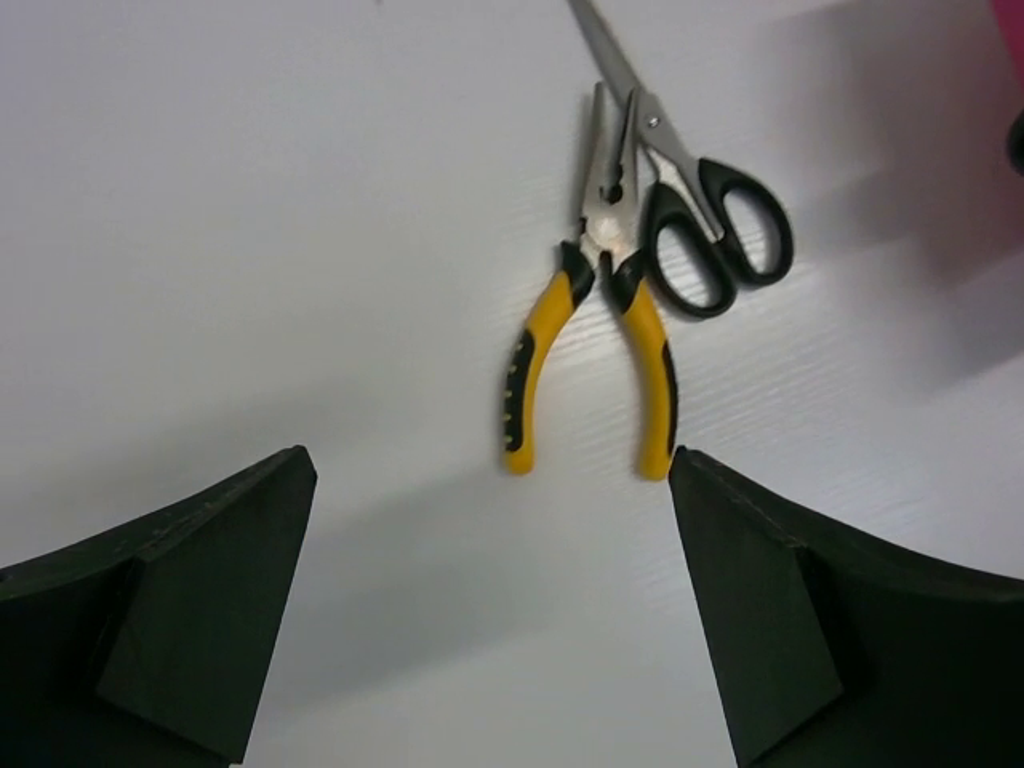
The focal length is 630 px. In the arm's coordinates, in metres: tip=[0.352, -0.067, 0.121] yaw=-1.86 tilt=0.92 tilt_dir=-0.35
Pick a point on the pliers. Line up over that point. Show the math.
Pliers: at (647, 341)
Spot straight below the gripper: (480, 443)
Gap right in the image: about 0.068 m
Gap up in the image: about 0.040 m
Image right, in the arm's axes = (cos(yaw), sin(yaw)) = (cos(-1.86), sin(-1.86)) = (-0.285, -0.958)
Image up, in the arm's axes = (-sin(yaw), cos(yaw)) = (0.958, -0.285)
Move = gap right * image right + gap up * image up = 0.068 * (-0.285, -0.958) + 0.040 * (0.958, -0.285) = (0.019, -0.077) m
Goal = tip + move = (0.352, -0.067) + (0.019, -0.077) = (0.371, -0.144) m
Distance to move = sqrt(0.019^2 + (-0.077)^2) = 0.079 m
Lined up before moving (within 0.02 m)? 0.079 >= 0.02, so no
